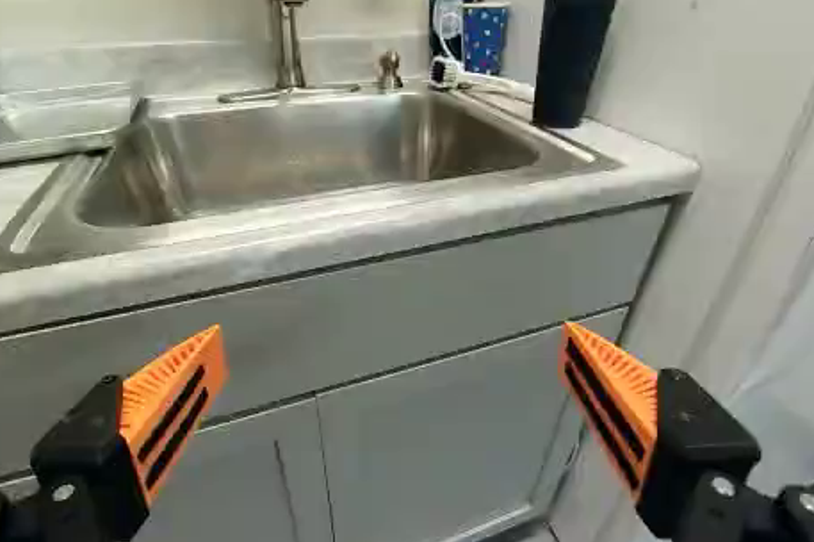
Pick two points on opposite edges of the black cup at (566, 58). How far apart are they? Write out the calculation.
Actual size: about 7.7 cm
Opposite edges: (538, 56), (597, 62)
Apparent size = sqrt((597 - 538)^2 + (62 - 56)^2) = 59 px
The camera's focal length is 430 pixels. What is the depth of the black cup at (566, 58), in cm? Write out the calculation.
Depth = focal length * actual size / apparent size = 430 * 7.7 / 59 = 56.1 cm
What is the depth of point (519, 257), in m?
0.471
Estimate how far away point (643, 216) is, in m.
0.504
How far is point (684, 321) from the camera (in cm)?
54.7
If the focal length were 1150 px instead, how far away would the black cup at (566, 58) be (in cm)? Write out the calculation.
Depth = focal length * actual size / apparent size = 1150 * 7.7 / 59 = 150.1 cm
